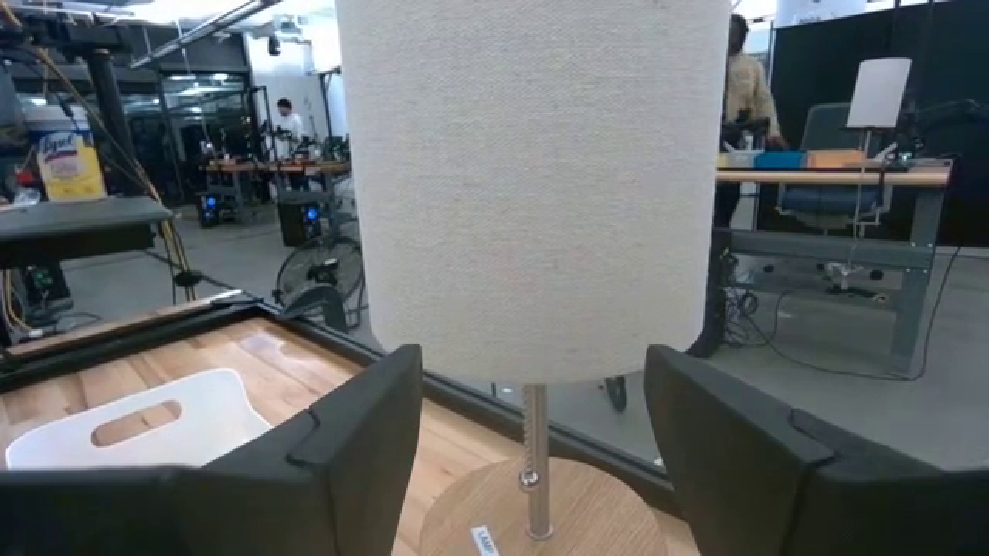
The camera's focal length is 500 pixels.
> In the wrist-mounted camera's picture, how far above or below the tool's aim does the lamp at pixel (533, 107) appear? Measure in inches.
up by 2.0 inches
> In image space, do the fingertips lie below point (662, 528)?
no
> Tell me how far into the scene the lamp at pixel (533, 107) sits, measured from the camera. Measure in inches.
about 6.7 inches
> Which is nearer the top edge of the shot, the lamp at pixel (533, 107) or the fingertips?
the lamp at pixel (533, 107)
